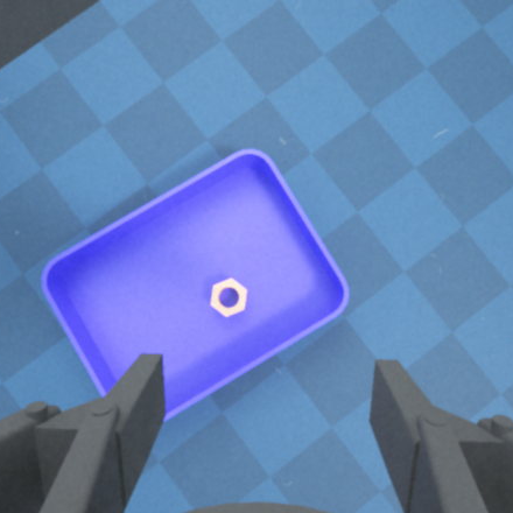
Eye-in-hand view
Input: Need the vertical delta between the gripper's pointing axis and the tray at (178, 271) in tool coordinates.
Output: up: 0.4 centimeters
Input: From the wrist cam's point of view, where is the surface at (345, 399) relative to the gripper's aim, horizontally and vertically?
Output: right: 4.5 centimeters; down: 6.9 centimeters
Input: Is the target, the nut, left or right of where the fingers are?
Output: left
Input: The tray — left of the gripper or not?
Output: yes
Input: Determine the axial distance between the fingertips and the nut.
Output: 11.1 centimeters
Input: What forward advance puts the fingertips level with the tray?
Output: 12.5 centimeters
